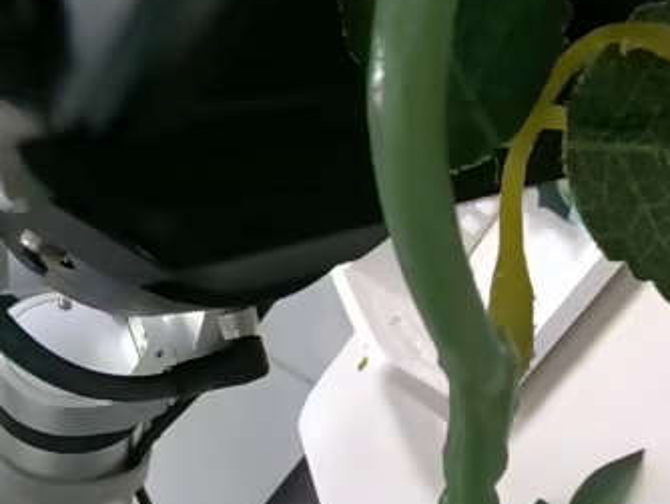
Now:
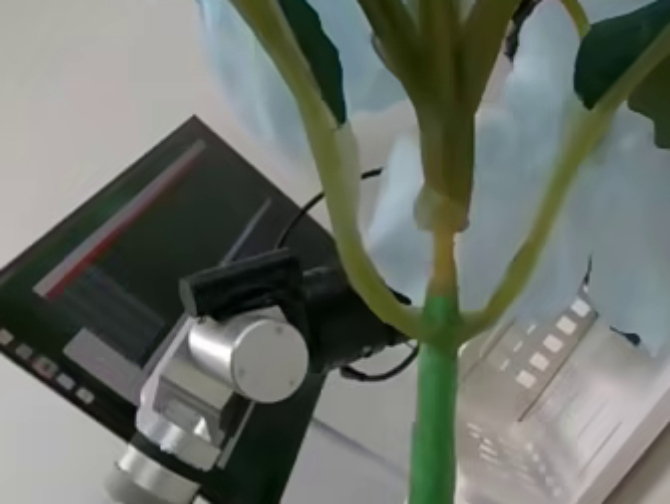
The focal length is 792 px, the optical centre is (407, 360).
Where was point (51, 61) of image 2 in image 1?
out of view
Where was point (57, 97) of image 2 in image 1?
out of view
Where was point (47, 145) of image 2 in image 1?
out of view
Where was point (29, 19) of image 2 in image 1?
out of view
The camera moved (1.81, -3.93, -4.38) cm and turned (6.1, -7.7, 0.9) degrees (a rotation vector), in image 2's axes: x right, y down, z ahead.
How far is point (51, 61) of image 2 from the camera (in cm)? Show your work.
Same point in image 1: out of view, so can't triangulate
Depth by eye ≈ 228.0 cm
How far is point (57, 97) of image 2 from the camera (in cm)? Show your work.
Same point in image 1: out of view, so can't triangulate
Depth by eye ≈ 231.1 cm
